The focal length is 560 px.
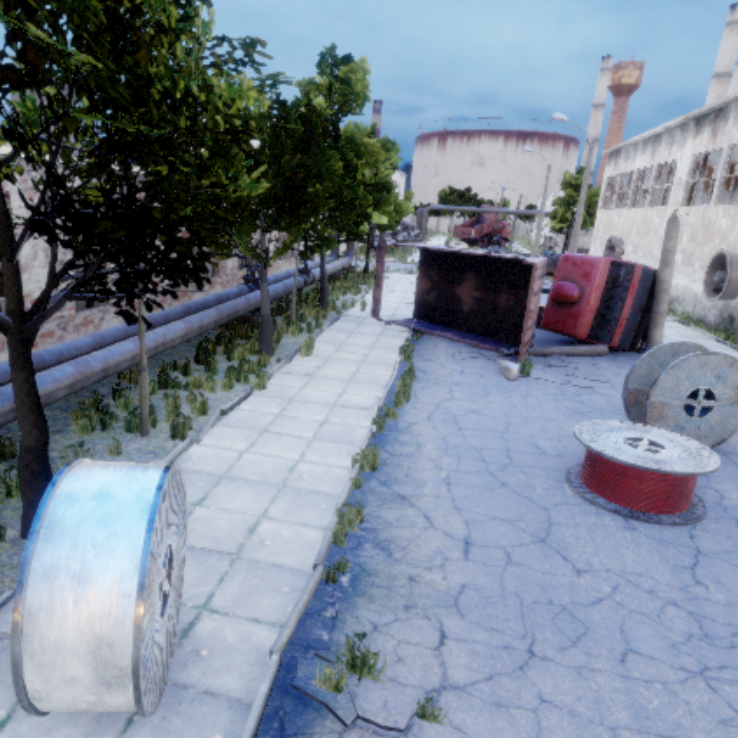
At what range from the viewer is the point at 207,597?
6.18 metres

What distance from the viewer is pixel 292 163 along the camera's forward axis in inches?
490

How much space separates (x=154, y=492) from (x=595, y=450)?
23.6ft

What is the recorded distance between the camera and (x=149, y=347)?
1214 centimetres

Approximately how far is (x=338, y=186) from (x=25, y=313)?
1091cm

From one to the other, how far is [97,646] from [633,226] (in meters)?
42.2

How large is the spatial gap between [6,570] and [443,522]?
5752 mm

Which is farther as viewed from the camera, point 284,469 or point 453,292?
point 453,292

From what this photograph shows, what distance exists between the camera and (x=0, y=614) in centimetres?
545

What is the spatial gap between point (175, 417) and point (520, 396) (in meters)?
8.72

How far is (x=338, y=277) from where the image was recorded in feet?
111

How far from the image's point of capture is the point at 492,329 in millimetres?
20616

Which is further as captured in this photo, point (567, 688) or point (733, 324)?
point (733, 324)

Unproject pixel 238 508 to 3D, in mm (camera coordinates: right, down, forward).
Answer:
(-1946, 2053, 8072)

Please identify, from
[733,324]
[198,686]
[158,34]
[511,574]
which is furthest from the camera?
[733,324]

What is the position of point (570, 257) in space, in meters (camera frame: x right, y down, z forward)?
(6.90, -3.85, 20.34)

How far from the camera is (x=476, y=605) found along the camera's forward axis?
6614mm

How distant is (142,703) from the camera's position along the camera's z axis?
13.1 ft

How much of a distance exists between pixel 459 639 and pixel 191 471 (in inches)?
198

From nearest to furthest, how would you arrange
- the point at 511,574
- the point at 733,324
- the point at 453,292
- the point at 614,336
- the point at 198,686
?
1. the point at 198,686
2. the point at 511,574
3. the point at 614,336
4. the point at 453,292
5. the point at 733,324

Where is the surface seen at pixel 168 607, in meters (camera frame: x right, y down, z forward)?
(-1.88, 2.23, 5.04)

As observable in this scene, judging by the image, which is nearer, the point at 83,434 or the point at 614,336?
the point at 83,434

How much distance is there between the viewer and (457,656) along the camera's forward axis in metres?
5.81
